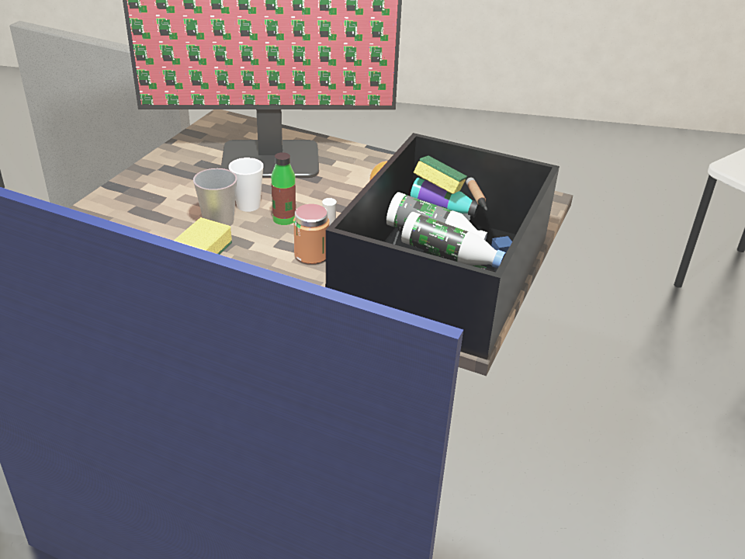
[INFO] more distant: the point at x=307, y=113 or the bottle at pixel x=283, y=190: point at x=307, y=113
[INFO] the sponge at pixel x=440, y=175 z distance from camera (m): 1.54
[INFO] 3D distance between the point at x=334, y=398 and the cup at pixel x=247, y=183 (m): 0.64
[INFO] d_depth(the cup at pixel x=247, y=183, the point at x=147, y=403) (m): 0.28
